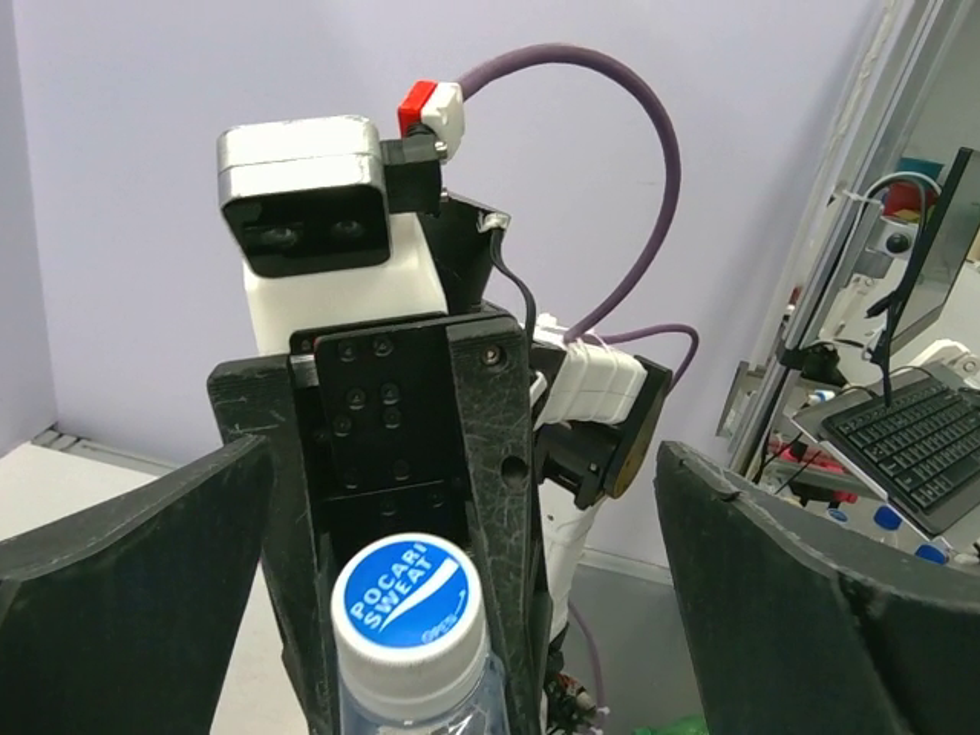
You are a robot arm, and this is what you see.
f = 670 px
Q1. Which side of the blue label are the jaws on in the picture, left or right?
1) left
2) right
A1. 2

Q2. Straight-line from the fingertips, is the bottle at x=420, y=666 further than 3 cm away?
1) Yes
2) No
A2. 1

